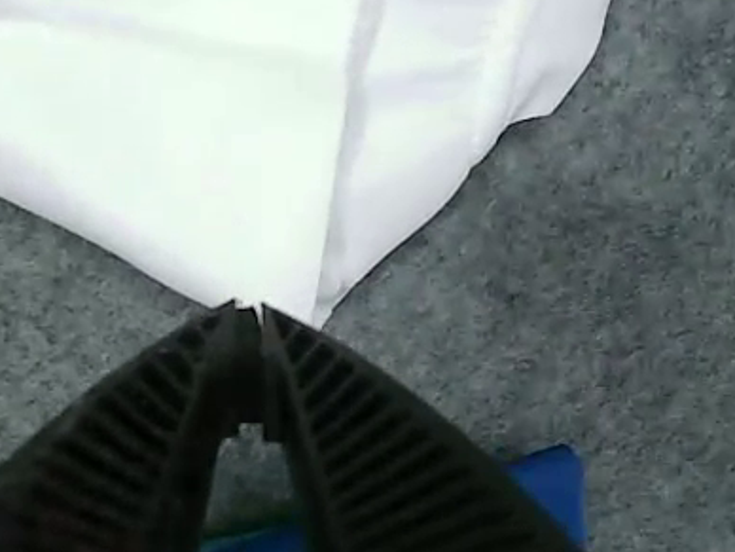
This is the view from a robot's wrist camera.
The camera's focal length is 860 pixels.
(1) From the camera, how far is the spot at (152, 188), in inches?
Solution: Close to 7.7 in.
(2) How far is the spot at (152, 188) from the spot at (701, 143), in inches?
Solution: I'd say 5.6 in.
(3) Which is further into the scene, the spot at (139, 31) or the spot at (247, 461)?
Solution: The spot at (247, 461) is more distant.
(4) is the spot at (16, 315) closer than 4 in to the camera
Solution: No
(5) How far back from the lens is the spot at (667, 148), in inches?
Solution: About 9.0 in from the camera.
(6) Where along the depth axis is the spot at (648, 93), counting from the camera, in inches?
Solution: 8.7 in, roughly.
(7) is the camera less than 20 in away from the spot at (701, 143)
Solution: Yes
